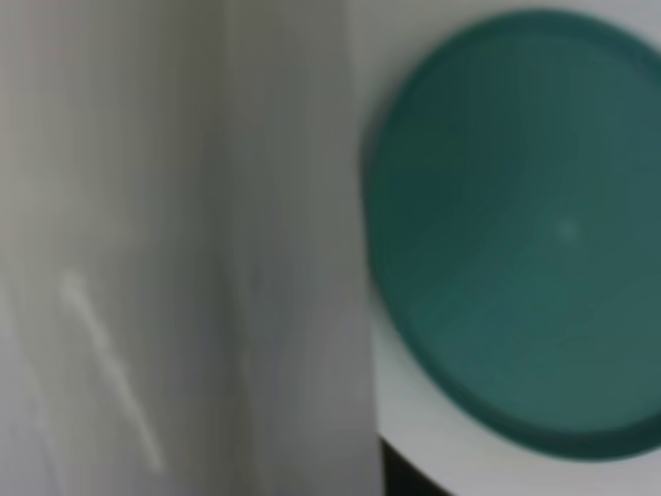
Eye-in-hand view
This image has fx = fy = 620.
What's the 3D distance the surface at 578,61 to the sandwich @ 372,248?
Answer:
No sandwich in this image.
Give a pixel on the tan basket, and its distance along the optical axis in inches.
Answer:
Not in frame.
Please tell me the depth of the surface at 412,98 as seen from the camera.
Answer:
12.7 inches.
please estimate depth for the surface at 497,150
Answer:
13.0 inches.
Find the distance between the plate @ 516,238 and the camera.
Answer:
12.9 inches.
